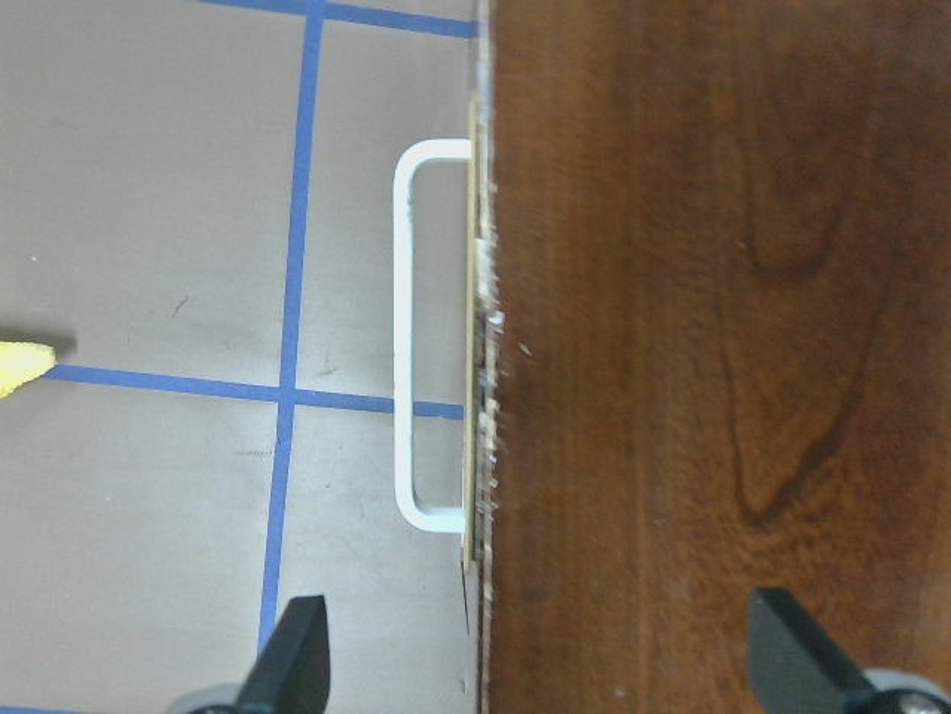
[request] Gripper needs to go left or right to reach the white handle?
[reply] Left
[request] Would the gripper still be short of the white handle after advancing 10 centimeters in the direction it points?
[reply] Yep
